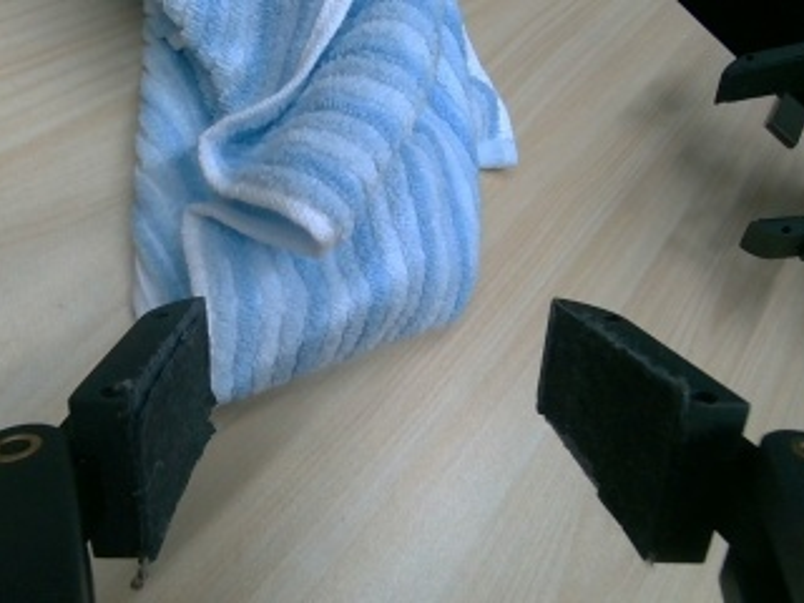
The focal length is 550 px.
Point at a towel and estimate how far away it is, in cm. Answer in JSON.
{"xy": [350, 162], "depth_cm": 13.2}
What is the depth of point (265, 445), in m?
0.156
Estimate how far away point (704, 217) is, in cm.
27.1
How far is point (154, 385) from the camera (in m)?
0.075
